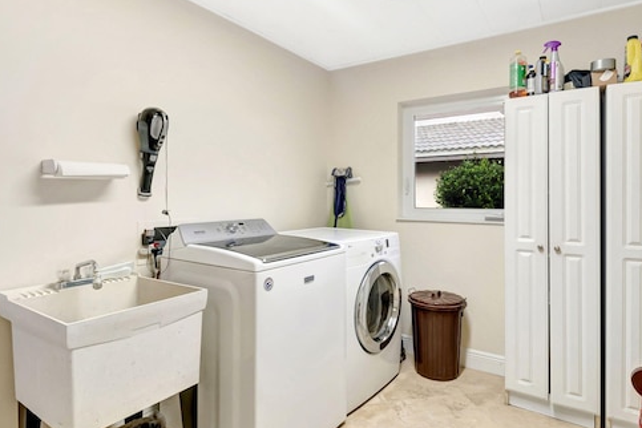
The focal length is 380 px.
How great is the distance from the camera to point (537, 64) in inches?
81.8

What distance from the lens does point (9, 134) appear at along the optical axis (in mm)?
1510

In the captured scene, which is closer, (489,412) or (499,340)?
(489,412)

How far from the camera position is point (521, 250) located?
2151 mm

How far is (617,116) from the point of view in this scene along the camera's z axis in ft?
6.05

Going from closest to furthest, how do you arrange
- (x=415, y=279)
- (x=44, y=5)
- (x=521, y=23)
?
(x=44, y=5) → (x=521, y=23) → (x=415, y=279)

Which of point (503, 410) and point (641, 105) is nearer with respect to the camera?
point (641, 105)

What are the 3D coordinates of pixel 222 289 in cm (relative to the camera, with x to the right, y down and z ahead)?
(-43, 33, 170)

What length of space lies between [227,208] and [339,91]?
1.56 m

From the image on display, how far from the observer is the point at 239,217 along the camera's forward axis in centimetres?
245

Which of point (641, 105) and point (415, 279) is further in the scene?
point (415, 279)

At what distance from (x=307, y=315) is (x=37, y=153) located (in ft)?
4.42

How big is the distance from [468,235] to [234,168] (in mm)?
1705

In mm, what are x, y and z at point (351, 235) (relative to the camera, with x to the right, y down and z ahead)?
(202, 142, 2484)

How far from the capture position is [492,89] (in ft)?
8.51

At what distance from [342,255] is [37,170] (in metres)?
1.43

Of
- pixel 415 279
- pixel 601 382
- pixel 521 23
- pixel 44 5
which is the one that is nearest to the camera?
pixel 44 5

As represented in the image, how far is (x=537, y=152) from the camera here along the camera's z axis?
2068 millimetres

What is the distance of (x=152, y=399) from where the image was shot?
1387mm

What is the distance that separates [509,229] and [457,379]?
44.4 inches

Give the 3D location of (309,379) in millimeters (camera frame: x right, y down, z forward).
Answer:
(-55, 788, 1833)

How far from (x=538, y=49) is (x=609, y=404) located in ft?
6.84

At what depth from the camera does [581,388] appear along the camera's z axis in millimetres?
2003
